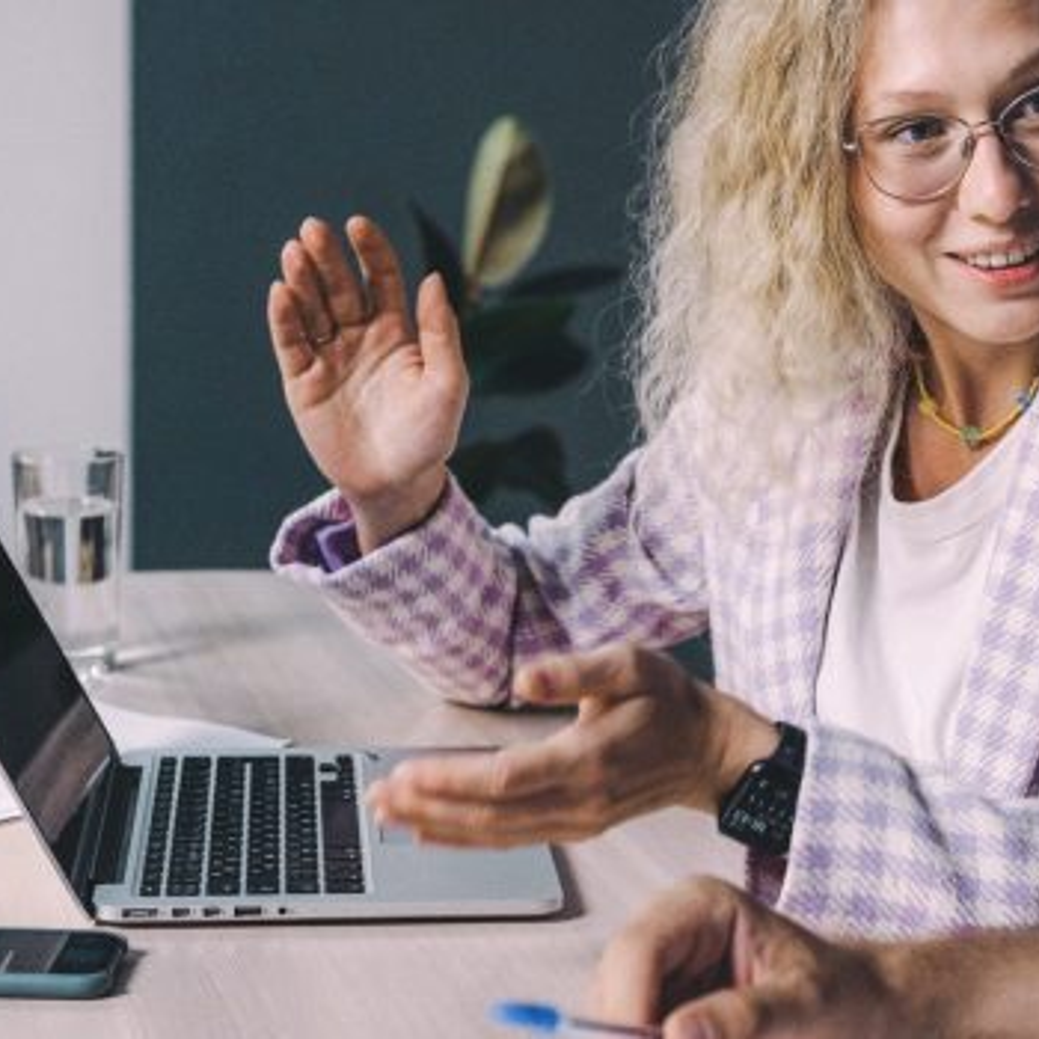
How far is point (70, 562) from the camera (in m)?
1.80
